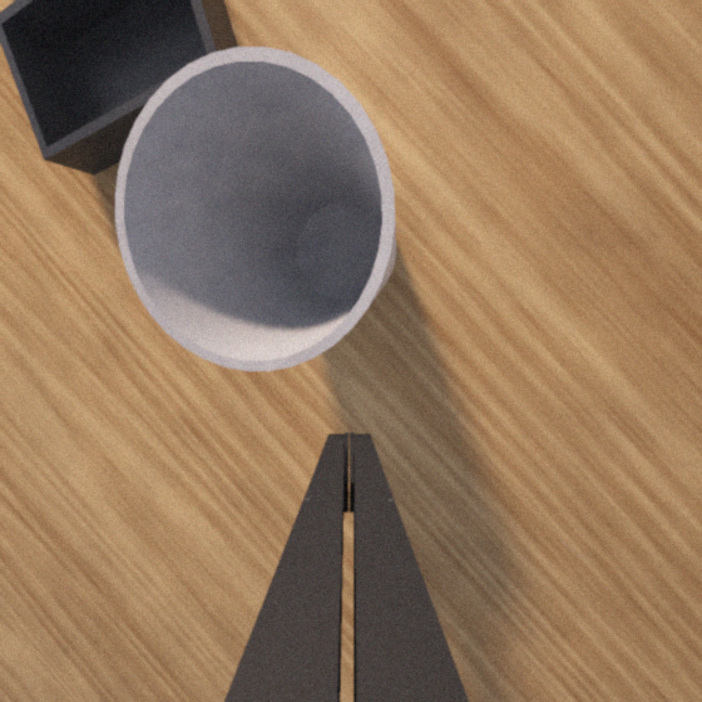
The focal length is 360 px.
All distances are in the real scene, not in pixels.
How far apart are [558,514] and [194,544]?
238 millimetres

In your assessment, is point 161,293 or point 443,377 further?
point 443,377

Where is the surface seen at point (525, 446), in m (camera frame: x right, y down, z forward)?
(0.093, 0.051, 0.192)

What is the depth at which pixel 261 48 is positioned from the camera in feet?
0.280

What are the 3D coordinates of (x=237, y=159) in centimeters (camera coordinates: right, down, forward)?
(-4.0, -6.7, 12.6)

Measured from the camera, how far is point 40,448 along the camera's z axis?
10.96 inches

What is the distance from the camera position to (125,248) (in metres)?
0.104

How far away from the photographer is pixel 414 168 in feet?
0.589

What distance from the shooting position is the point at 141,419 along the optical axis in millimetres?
250

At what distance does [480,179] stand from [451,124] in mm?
29

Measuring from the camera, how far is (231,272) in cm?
14.4

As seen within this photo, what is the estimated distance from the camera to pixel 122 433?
0.840ft

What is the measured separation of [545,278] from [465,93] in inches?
3.72

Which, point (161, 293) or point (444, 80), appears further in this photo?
point (444, 80)

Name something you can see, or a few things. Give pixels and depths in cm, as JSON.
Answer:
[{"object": "tray", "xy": [102, 67], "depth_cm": 20.5}, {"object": "cup", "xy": [255, 208], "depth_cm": 15.3}]

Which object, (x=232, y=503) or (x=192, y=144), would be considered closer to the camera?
(x=192, y=144)

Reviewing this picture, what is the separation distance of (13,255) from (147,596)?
26.9cm

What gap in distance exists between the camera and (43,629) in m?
0.320
